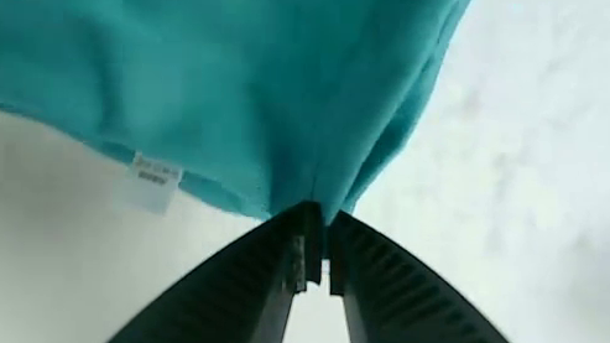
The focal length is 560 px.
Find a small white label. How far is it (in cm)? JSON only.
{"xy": [151, 180], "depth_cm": 18.6}
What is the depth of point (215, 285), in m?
0.103
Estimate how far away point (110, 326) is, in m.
0.212
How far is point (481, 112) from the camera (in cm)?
17.6
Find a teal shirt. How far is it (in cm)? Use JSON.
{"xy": [248, 50], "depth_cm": 16.2}
